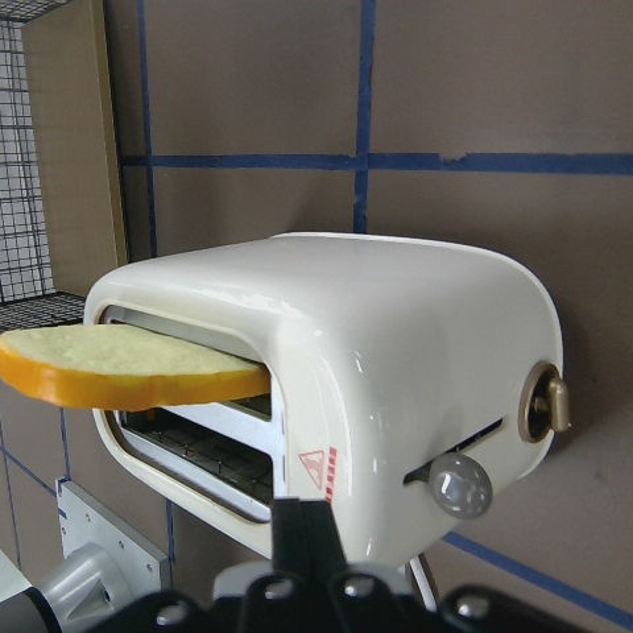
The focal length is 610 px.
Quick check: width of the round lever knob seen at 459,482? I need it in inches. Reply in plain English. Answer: The width across the round lever knob seen at 459,482 works out to 0.8 in.
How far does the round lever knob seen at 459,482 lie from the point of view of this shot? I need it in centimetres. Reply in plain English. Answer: The z-distance from the camera to the round lever knob seen at 459,482 is 21.9 cm.
